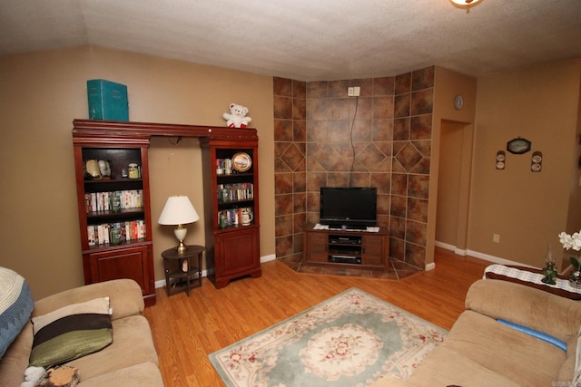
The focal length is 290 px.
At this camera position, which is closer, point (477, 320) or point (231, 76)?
point (477, 320)

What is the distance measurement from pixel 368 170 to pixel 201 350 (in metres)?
3.13

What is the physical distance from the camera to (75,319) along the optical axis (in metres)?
1.71

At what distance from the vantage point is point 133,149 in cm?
306

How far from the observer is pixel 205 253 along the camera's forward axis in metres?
3.70

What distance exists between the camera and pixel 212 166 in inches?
127

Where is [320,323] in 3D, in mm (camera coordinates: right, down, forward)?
(274, 1204, 2664)

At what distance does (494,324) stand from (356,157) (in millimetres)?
2823

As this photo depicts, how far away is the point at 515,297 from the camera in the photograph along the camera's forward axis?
1.90 m

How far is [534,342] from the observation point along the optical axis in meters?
1.69

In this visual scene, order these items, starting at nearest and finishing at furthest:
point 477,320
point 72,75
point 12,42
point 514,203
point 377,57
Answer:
point 477,320 < point 12,42 < point 72,75 < point 377,57 < point 514,203

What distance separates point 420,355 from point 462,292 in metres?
1.42

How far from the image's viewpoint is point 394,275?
3.71 meters

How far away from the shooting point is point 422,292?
3273 mm

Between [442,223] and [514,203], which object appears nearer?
[514,203]

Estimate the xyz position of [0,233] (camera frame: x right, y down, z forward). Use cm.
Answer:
(-263, 36, 260)

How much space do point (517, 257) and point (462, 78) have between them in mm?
2577

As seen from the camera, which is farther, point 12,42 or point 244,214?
point 244,214

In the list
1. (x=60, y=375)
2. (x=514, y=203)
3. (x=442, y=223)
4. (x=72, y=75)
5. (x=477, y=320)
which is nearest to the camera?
(x=60, y=375)

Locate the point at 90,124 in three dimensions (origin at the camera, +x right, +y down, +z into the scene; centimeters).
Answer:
(-179, -62, 257)

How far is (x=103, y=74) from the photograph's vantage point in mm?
2855

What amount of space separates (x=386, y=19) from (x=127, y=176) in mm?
2843

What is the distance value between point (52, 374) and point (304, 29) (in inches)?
111
